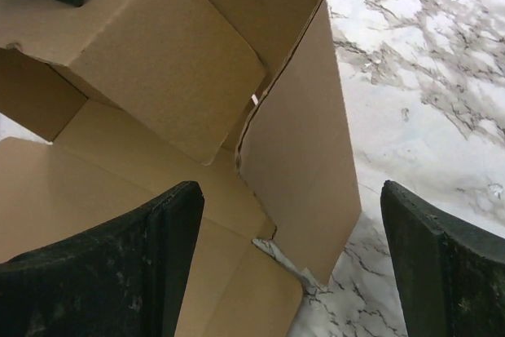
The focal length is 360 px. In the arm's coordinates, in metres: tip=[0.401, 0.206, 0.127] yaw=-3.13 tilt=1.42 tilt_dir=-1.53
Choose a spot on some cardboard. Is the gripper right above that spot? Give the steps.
Cardboard: pixel (126, 75)
Going straight down, the gripper lands at: (329, 253)
Gap right in the picture ≈ -0.045 m
Gap up in the picture ≈ 0.023 m
Picture right, in the arm's axes = (cos(yaw), sin(yaw)) = (cos(-3.13), sin(-3.13)) = (-1.000, -0.012)
Picture up, in the arm's axes = (-sin(yaw), cos(yaw)) = (0.012, -1.000)
Move = gap right × picture right + gap up × picture up = -0.045 × (-1.000, -0.012) + 0.023 × (0.012, -1.000) = (0.045, -0.022) m
New position = tip + move = (0.401, 0.206) + (0.045, -0.022) = (0.446, 0.184) m
Distance to move = √(0.045² + (-0.022)²) = 0.050 m
Lined up (within 0.02 m)? 0.050 ≥ 0.02, so no
